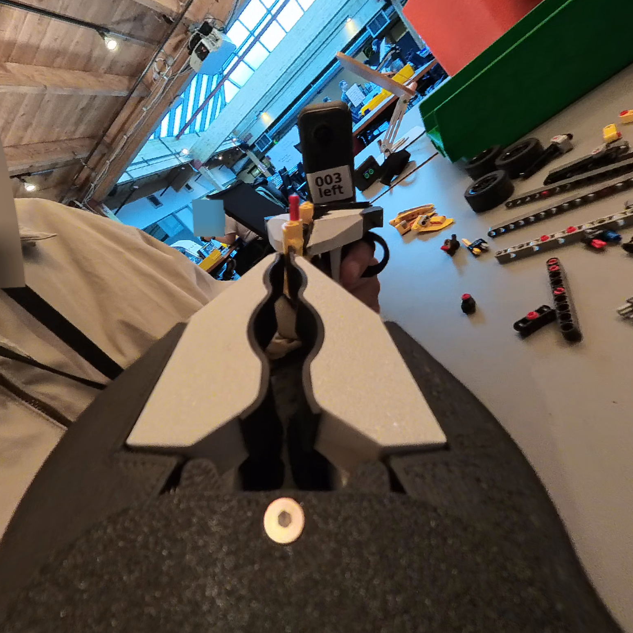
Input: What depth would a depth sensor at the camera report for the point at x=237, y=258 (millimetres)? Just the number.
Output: 3661
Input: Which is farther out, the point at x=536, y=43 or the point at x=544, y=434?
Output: point at x=536, y=43
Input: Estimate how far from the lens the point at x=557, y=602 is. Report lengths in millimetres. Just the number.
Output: 51
